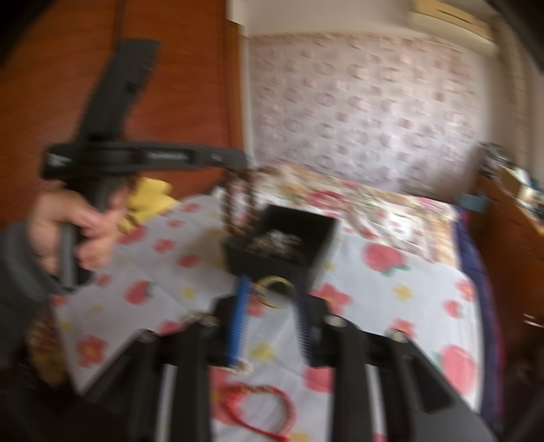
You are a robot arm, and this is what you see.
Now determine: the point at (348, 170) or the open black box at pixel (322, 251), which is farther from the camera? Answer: the point at (348, 170)
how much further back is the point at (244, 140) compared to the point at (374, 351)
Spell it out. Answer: two hundred seventeen centimetres
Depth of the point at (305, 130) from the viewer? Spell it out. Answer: one hundred ninety-two centimetres
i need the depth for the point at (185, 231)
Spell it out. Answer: forty centimetres
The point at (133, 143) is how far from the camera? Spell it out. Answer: nine centimetres
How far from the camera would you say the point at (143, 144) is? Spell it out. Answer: ten centimetres
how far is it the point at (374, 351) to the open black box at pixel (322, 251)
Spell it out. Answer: nineteen centimetres
